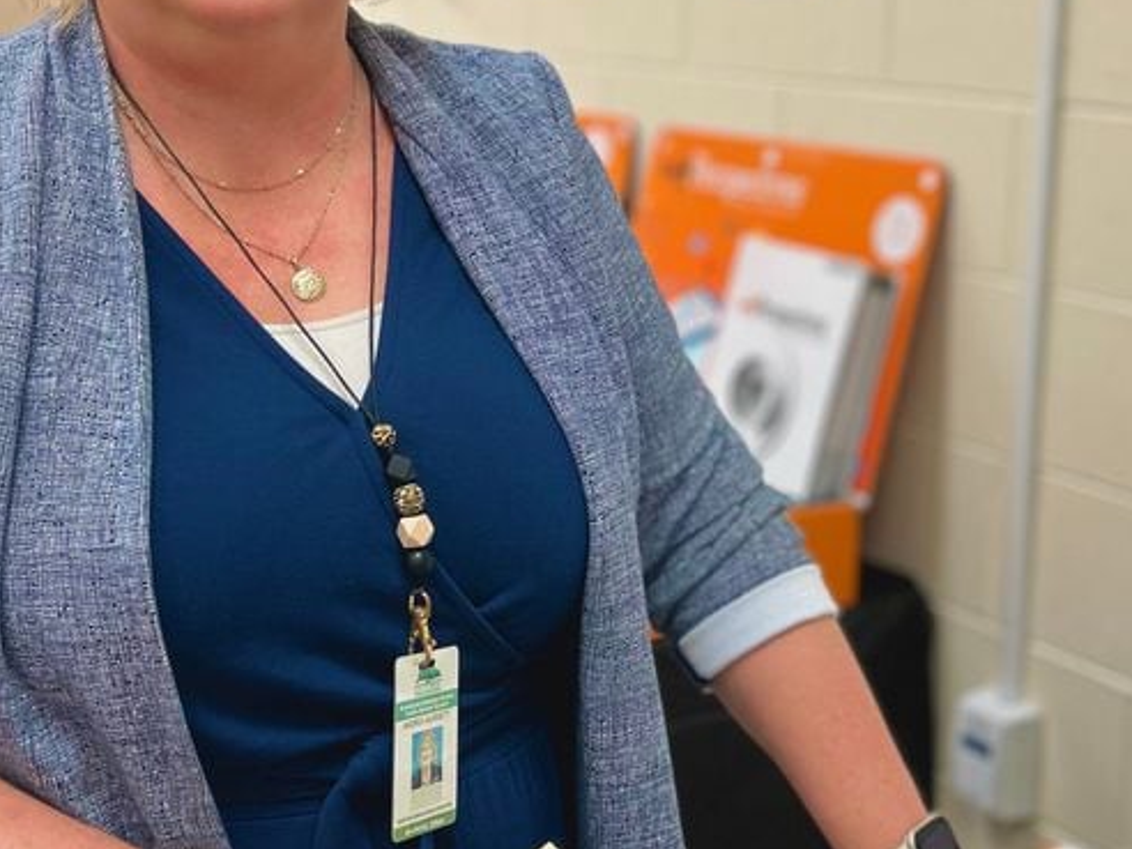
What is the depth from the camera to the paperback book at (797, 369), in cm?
229.1
